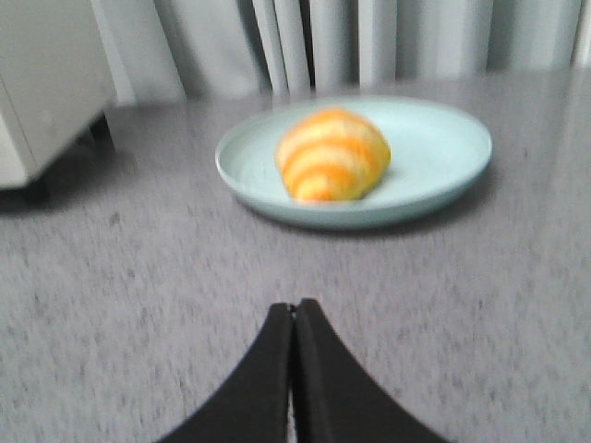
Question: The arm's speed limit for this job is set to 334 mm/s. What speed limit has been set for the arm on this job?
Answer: The arm's speed limit is set to 334 mm/s.

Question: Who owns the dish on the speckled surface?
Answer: I can't tell from the photo who owns the dish.

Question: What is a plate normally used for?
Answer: A plate is normally used for holding and serving food.

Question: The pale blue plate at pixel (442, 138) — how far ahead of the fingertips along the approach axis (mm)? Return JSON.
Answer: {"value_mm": 264}

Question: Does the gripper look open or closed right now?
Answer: It looks closed

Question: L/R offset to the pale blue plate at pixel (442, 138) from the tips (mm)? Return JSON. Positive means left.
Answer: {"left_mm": -119}

